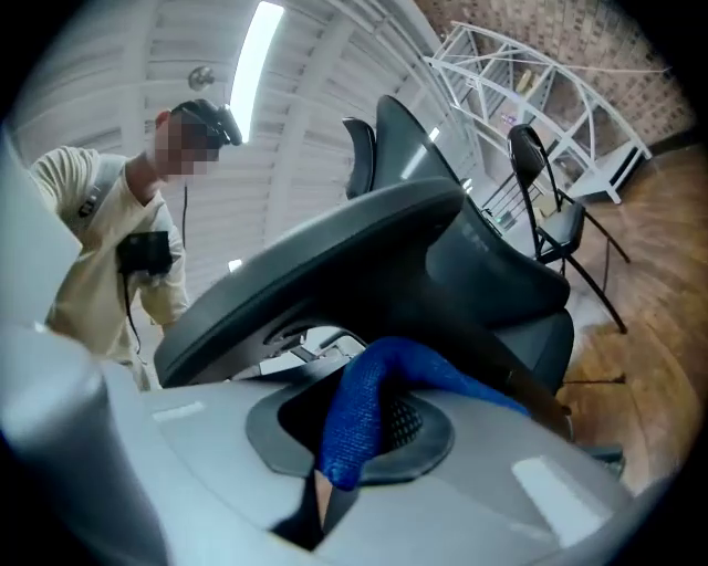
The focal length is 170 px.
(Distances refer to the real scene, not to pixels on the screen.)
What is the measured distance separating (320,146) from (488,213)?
8.826 ft

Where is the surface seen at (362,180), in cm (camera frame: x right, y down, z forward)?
(2.5, -35.3, 56.2)

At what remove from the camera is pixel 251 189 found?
201.6cm

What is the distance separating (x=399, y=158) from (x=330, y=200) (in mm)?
3254

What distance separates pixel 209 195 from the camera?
1621mm

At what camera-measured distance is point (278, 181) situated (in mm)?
2047

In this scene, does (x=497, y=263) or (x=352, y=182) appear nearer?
(x=497, y=263)

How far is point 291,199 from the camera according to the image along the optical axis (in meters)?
2.652

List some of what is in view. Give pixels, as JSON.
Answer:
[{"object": "blue cloth", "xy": [364, 420]}]

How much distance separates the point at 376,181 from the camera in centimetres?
51.9

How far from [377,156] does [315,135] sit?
89.63 inches

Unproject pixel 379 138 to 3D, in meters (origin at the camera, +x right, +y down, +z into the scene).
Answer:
(0.069, -0.393, 0.392)

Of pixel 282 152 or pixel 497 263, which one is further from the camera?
pixel 282 152

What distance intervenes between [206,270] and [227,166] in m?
1.952

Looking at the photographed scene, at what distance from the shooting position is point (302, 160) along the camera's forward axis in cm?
215.4

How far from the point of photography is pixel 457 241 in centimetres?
28.8

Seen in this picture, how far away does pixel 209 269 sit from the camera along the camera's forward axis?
250.8cm

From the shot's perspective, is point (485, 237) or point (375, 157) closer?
point (485, 237)
